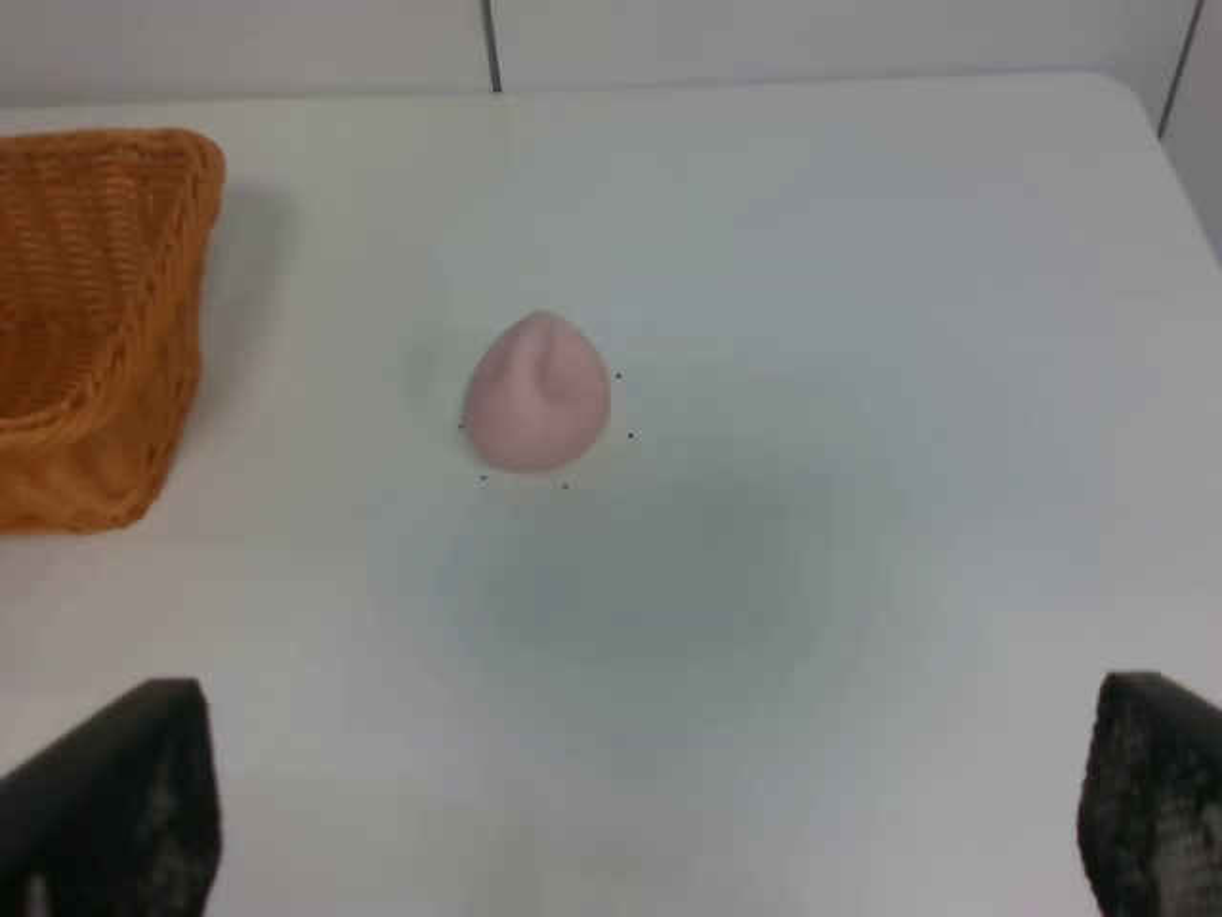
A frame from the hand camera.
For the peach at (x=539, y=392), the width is 2.7 in.
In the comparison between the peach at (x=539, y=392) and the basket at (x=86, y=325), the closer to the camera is the peach.
